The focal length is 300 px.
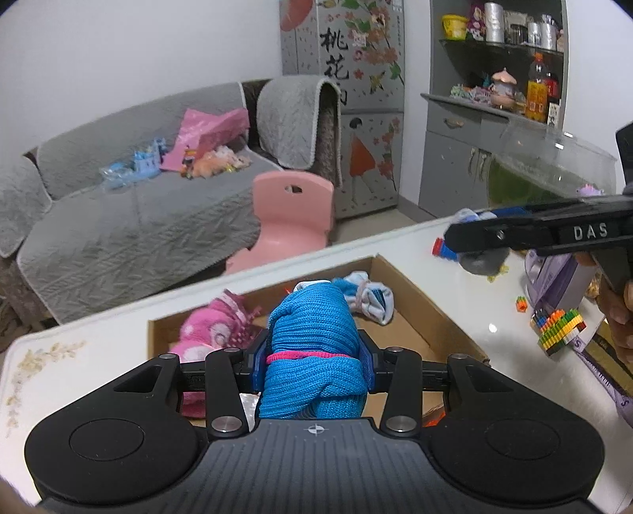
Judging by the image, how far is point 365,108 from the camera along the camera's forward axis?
1.24m

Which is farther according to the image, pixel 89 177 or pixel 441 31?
pixel 89 177

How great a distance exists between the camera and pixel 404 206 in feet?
5.25

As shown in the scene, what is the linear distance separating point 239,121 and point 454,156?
980 mm

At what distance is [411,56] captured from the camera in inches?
44.85

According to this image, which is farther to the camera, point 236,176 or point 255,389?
point 236,176

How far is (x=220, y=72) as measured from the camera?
127.3 centimetres

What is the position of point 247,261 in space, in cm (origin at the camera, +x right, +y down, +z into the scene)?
(-20.9, -2.3, 89.7)

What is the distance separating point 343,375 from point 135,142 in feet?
4.98

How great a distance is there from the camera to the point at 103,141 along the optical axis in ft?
3.53

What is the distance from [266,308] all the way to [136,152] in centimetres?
124.6

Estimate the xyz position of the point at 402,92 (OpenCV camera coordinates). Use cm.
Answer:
(44.6, -90.1, 127.7)

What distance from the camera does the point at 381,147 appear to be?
55.13 inches

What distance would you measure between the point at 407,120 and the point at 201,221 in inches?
44.46

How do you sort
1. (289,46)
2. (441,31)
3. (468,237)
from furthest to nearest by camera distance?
1. (289,46)
2. (441,31)
3. (468,237)

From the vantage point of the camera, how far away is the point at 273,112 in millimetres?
1082

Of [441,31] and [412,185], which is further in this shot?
[412,185]

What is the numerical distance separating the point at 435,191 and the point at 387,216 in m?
0.33

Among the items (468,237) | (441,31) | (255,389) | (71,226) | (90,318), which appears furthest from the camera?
(441,31)

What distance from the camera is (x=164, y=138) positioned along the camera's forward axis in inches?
47.20

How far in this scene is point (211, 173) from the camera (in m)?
1.07

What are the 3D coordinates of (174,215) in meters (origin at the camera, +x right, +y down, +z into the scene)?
(-0.487, -0.185, 0.932)

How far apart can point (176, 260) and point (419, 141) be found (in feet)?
4.09
